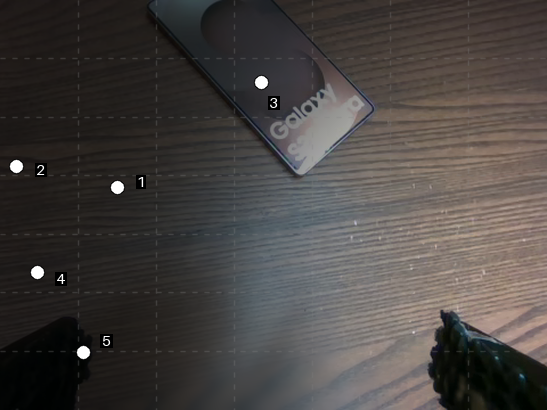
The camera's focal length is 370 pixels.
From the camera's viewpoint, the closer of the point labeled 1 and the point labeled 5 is the point labeled 5.
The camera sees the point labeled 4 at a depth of 21.6 cm.
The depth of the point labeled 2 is 22.7 cm.
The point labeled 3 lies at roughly 25.8 cm from the camera.
